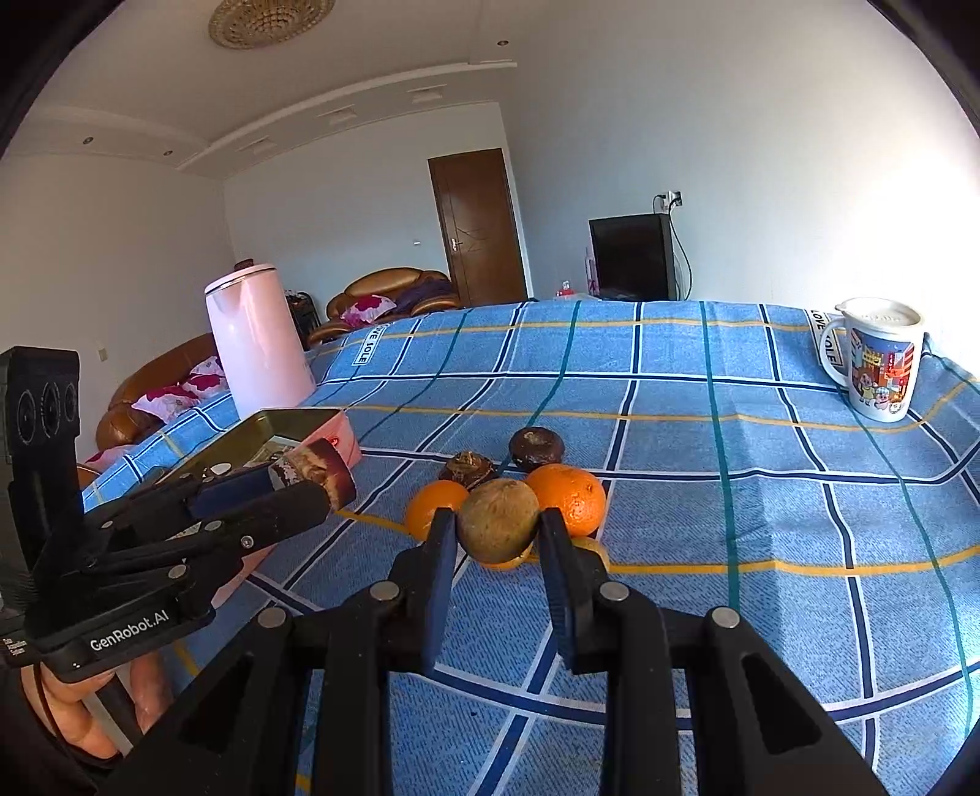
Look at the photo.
To make space for a caption beside the brown fruit at (x=498, y=515), away from the pink kettle, should the image be padded on the right or left edge?
A. left
B. right
B
If the photo were read like a map with north at the top, which of the pink kettle or the brown fruit at (x=498, y=515) would be further south?
A. the pink kettle
B. the brown fruit
B
Which direction, right or left as seen in the image, should the brown fruit at (x=498, y=515) be nudged to get it closer to the pink kettle?
A. right
B. left
B
